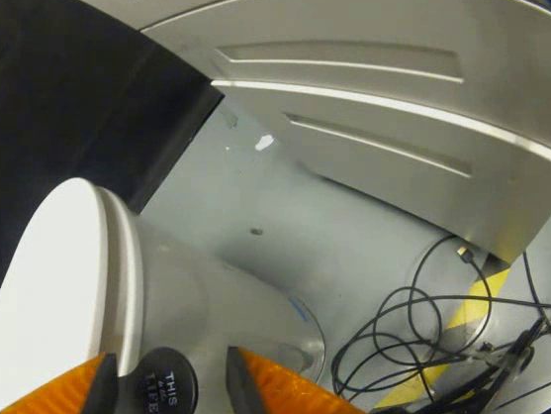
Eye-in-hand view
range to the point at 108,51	69.8 centimeters
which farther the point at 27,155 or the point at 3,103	the point at 27,155
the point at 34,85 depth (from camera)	59.8 centimeters
